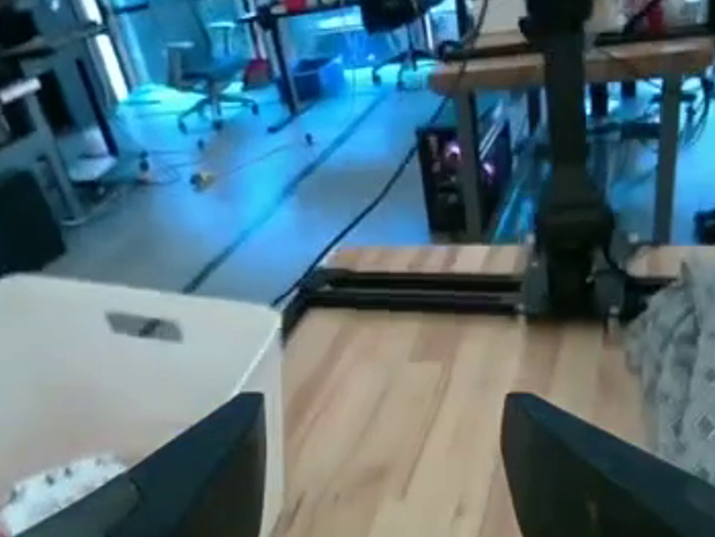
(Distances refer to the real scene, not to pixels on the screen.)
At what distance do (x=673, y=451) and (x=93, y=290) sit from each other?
21.14 inches

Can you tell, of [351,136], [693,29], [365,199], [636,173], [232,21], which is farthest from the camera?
[232,21]

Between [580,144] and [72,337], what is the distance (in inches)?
22.55

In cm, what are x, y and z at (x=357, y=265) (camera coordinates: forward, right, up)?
(105.2, -0.1, 0.4)

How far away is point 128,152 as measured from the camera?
5.039 metres

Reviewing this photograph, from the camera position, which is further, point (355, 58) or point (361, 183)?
point (355, 58)

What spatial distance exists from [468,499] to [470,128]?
5.778ft

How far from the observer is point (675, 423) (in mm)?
594

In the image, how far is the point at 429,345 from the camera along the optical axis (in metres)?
0.846

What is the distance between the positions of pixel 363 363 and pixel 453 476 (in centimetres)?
22.6

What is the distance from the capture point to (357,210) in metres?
3.478

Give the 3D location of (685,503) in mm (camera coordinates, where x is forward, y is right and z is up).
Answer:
(68, 34, -24)

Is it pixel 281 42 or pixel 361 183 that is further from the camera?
pixel 281 42

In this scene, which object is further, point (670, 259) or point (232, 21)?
point (232, 21)

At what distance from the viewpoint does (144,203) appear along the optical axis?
4223 mm

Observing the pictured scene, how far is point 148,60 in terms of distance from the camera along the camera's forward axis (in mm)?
5528

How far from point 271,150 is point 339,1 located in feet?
3.833

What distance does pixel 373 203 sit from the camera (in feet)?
10.583

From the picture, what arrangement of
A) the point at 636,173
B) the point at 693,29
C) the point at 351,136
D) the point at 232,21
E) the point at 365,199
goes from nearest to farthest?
the point at 693,29, the point at 636,173, the point at 365,199, the point at 351,136, the point at 232,21

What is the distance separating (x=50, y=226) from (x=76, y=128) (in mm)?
1306

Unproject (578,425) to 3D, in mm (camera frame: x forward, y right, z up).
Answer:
(93, 31, -22)

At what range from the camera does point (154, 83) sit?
5.544 metres

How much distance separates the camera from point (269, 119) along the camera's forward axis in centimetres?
524.0
